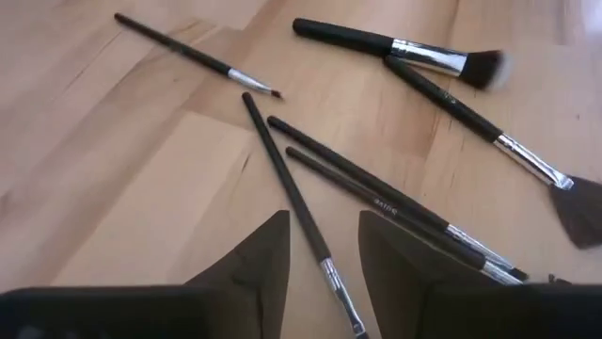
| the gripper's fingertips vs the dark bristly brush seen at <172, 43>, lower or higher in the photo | lower |
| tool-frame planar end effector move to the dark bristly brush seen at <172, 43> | 0.09 m left; 0.06 m up |
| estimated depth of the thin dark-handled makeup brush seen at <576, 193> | 0.15 m |
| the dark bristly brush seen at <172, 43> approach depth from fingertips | 0.12 m |
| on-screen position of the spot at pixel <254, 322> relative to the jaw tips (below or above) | below |
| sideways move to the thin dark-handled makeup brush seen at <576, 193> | 0.13 m right |
